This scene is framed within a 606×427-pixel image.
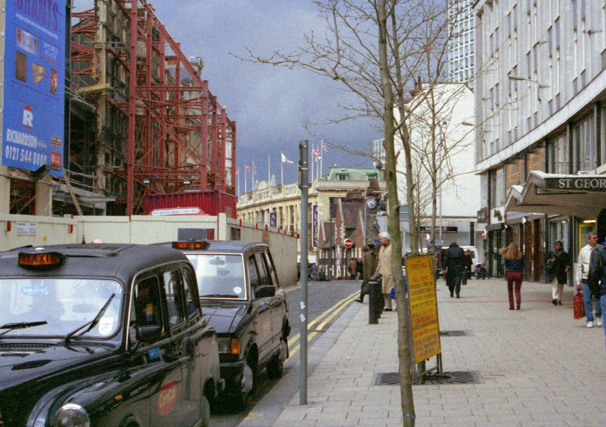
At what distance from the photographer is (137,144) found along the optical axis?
53.3m

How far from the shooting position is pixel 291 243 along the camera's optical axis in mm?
50031

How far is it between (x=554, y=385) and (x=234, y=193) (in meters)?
59.4

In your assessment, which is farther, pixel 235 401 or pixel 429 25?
pixel 429 25

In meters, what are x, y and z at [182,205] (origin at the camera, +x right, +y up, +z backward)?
(-6.28, 0.42, -43.38)

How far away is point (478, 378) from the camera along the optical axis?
32.6ft

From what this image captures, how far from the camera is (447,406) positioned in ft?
27.1

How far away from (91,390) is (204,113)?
162 feet

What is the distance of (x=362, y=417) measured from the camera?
7.80m

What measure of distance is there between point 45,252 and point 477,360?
7.66 meters

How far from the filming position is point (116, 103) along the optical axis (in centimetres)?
4931

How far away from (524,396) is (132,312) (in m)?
4.88

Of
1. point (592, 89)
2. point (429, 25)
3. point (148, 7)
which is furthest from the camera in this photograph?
point (148, 7)

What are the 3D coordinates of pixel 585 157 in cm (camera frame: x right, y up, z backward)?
(1018, 203, -3000)

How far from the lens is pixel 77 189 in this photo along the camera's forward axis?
4006 cm

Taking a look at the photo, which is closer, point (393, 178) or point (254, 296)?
point (393, 178)

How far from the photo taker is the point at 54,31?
33.3 metres

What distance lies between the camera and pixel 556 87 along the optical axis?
33.9 meters

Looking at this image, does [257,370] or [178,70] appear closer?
[257,370]

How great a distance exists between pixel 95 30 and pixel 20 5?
16131 mm

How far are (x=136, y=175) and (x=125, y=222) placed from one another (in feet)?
64.4

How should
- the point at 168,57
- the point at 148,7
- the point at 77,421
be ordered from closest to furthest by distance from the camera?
the point at 77,421
the point at 148,7
the point at 168,57

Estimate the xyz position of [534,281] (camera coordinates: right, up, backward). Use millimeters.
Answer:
(11354, -3309, -40875)
